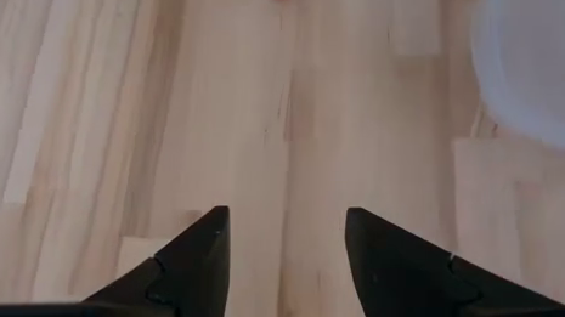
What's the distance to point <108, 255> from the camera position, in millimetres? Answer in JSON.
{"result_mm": 323}
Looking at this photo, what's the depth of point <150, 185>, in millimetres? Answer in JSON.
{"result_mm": 340}
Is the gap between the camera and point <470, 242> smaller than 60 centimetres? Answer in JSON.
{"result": true}
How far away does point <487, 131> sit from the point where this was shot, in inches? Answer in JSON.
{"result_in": 13.8}
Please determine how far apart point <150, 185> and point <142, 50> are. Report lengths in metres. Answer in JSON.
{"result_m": 0.139}
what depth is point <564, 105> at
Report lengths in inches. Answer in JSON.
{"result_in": 14.0}
